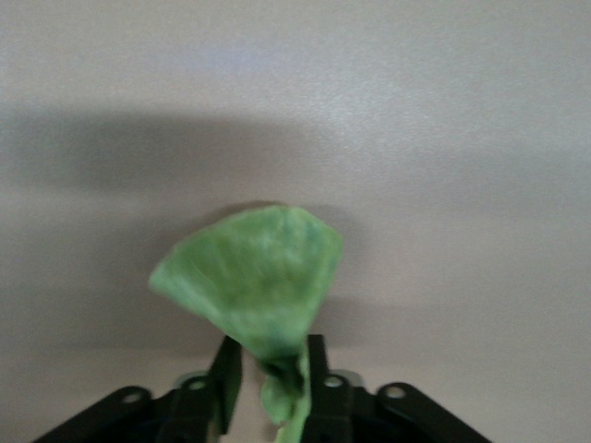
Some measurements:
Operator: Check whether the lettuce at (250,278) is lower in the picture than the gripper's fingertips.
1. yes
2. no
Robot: 2.
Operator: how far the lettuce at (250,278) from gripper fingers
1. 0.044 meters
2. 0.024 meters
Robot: 1.
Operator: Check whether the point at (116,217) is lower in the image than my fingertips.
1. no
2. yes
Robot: 1.
